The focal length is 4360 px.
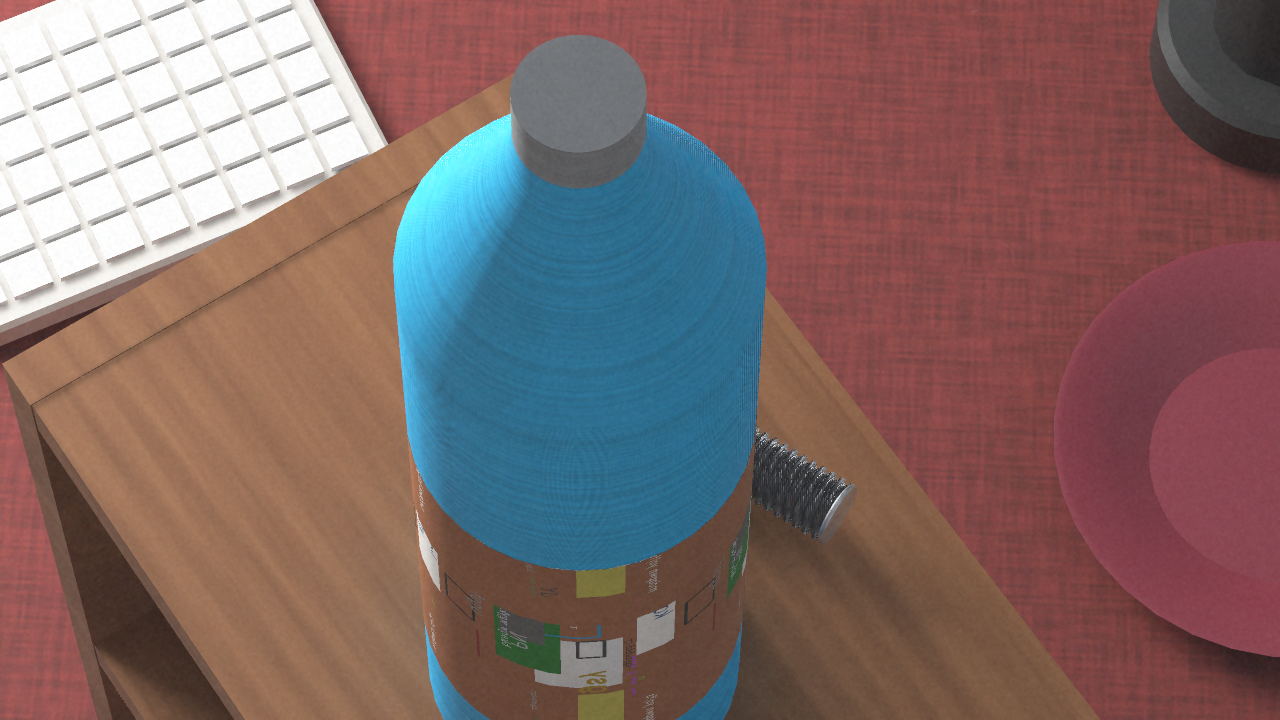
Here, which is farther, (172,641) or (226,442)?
(172,641)

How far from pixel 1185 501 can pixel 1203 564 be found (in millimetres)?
28

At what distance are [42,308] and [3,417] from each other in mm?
45

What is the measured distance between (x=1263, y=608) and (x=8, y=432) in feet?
1.577

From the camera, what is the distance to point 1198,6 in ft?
5.645

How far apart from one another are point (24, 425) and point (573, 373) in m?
0.346

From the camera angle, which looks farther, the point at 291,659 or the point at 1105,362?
the point at 1105,362

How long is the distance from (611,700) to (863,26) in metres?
0.653

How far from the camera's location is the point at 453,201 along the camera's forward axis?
1001 mm

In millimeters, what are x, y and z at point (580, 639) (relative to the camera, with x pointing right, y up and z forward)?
(-15, -71, 1113)

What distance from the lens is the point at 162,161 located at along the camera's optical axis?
1709 mm

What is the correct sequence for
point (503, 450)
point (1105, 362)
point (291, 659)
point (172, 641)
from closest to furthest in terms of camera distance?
1. point (503, 450)
2. point (291, 659)
3. point (172, 641)
4. point (1105, 362)

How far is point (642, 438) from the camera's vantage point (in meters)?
1.016

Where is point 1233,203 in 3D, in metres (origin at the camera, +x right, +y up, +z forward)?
(0.234, 0.062, 1.720)

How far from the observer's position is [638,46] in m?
1.751

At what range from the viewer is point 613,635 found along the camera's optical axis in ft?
3.651

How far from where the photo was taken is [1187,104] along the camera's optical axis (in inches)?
67.44

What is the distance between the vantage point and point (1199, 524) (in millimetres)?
1652

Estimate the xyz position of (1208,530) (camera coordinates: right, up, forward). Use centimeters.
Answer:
(21.5, -6.4, 165.1)

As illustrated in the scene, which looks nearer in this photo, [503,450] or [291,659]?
[503,450]

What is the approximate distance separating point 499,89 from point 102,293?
1.339ft

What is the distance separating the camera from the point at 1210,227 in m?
1.715

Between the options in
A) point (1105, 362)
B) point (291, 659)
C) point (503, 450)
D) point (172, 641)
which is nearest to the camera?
point (503, 450)
